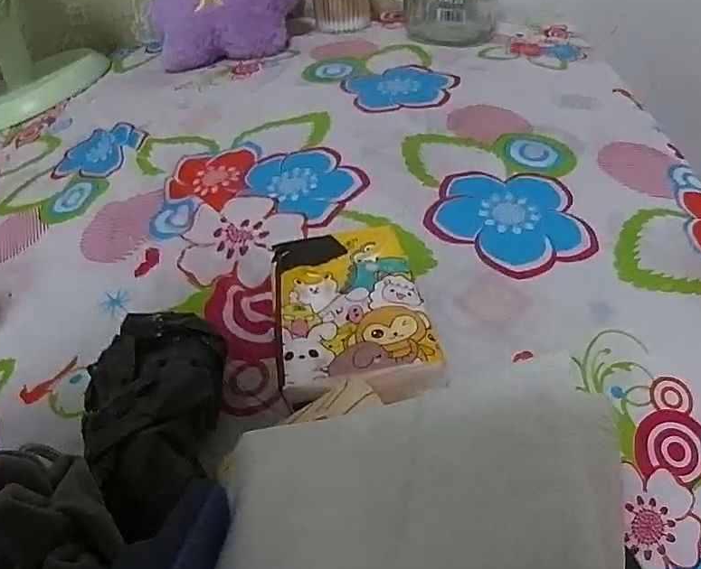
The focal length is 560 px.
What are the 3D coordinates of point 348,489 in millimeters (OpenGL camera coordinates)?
(-1, -37, -97)

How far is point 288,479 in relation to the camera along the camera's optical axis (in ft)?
0.34

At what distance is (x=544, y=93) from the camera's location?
36.4cm

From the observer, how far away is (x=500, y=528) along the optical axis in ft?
0.27

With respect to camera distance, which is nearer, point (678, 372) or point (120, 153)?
point (678, 372)

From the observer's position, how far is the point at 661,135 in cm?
31.8

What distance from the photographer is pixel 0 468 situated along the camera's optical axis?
116 millimetres

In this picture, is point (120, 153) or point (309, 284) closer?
point (309, 284)

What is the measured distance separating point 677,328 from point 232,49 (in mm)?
421

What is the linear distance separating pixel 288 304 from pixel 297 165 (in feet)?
0.46

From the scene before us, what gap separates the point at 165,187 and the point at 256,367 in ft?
0.51

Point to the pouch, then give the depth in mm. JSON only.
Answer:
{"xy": [47, 524], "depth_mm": 102}

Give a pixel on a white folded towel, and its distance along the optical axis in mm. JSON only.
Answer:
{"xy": [427, 497], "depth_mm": 91}

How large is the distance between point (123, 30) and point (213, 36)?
0.22m

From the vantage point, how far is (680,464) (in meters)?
0.15

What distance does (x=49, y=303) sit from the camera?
24.6 centimetres

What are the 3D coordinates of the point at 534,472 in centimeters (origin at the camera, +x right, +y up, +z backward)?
(3.2, -3.2, -8.8)

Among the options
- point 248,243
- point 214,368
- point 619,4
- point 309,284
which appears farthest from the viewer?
point 619,4

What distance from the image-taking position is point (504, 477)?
89mm
